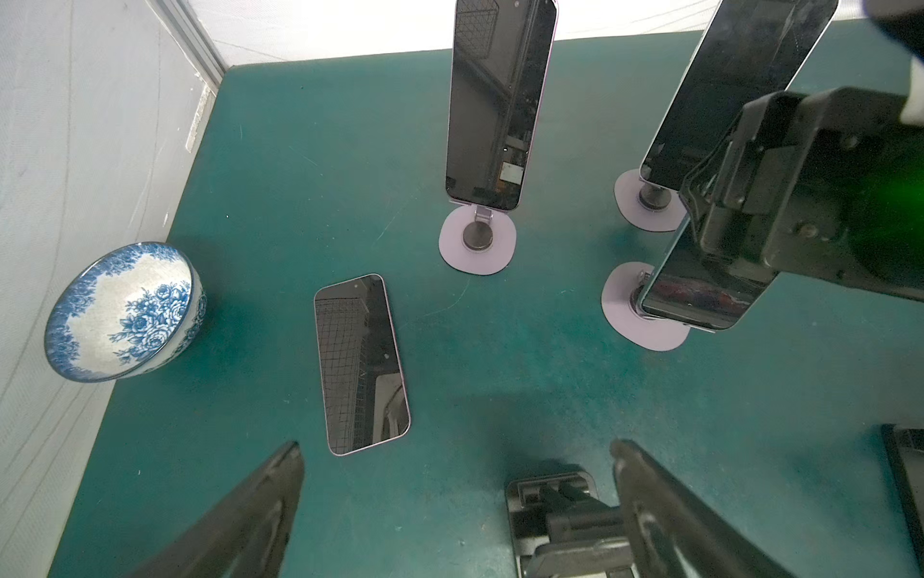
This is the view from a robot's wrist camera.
Question: In the robot's view, is the phone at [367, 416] wider than 1.3 inches?
Answer: Yep

Question: Which side of the image would the blue-and-white bowl at [130, 311] move toward on its way to the phone, the left or the right?
Answer: right

Question: Toward the phone in the image: is the blue-and-white bowl at [130, 311] moved up or down?
Answer: down

